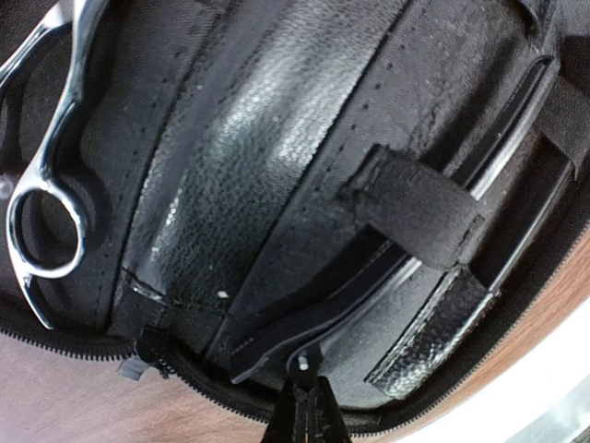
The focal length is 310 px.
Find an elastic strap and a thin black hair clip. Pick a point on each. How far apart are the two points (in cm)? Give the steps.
Elastic strap: at (415, 208), depth ≈ 6.5 cm
Thin black hair clip: at (277, 343), depth ≈ 8.3 cm
Offset in the image plane ≈ 4.9 cm
Depth offset = 8.3 - 6.5 = 1.8 cm
Straight-line distance = sqrt(offset in the image plane^2 + depth offset^2) = sqrt(4.9^2 + 1.8^2) = 5.2 cm
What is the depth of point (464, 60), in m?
0.06
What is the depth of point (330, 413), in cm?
7.0
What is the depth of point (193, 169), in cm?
6.5
